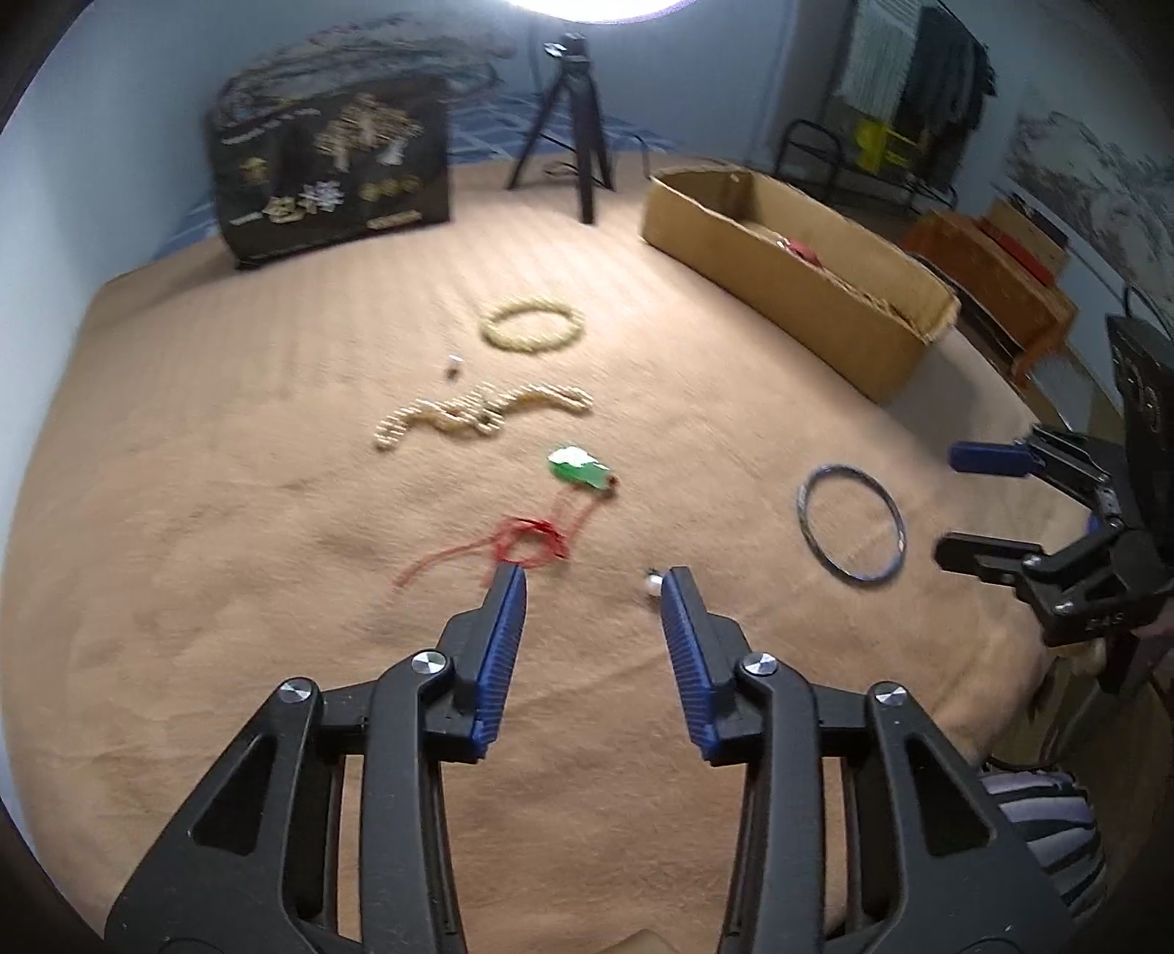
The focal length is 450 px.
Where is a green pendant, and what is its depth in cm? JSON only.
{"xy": [572, 465], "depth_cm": 20.8}
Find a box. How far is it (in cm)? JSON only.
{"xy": [870, 312], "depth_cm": 23.2}
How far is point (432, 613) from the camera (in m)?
0.163
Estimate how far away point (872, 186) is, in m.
1.947
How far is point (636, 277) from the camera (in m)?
0.325
